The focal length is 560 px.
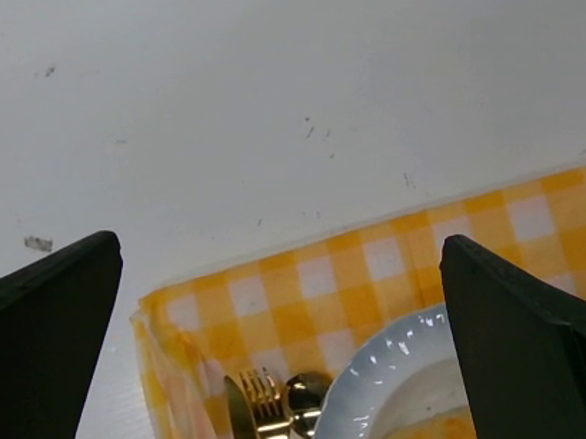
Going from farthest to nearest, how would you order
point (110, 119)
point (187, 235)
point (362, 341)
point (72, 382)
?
point (110, 119) → point (187, 235) → point (362, 341) → point (72, 382)

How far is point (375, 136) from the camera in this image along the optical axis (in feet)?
1.38

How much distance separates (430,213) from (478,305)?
0.27m

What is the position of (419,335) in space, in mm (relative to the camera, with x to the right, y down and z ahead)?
(77, 70, 349)

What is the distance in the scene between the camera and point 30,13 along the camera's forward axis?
548mm

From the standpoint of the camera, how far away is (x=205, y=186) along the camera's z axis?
45.4 cm

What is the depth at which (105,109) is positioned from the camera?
0.50 meters

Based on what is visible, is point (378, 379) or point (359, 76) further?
point (359, 76)

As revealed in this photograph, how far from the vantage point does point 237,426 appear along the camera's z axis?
401 mm

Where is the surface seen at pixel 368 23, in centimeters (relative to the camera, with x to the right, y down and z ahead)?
(6.0, -15.8, 44.0)

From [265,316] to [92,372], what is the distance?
0.852 ft

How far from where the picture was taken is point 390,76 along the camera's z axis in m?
0.42

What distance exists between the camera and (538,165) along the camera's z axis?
381mm

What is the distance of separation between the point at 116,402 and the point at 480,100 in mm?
355

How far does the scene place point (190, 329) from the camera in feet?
1.33

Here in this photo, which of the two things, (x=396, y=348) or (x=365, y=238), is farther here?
(x=365, y=238)

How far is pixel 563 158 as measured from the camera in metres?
0.38

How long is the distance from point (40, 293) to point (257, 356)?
29.9cm

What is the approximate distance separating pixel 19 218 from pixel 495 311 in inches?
19.17

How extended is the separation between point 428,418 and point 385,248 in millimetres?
108

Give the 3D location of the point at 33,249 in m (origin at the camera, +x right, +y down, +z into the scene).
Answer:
(-0.225, 0.026, 0.491)

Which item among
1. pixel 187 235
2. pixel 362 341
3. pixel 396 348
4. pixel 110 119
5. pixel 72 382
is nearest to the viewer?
pixel 72 382

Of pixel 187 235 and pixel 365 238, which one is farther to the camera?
pixel 187 235
